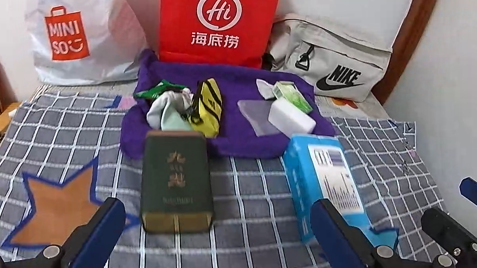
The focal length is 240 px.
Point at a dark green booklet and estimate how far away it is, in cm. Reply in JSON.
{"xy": [176, 198], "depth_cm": 24.5}
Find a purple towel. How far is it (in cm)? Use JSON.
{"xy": [236, 139], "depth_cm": 35.9}
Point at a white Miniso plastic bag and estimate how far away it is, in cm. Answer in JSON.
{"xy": [86, 34], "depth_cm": 33.9}
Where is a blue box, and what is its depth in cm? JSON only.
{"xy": [315, 165], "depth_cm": 31.6}
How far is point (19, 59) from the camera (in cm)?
51.9
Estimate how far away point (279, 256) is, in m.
0.274
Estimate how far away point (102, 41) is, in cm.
35.8
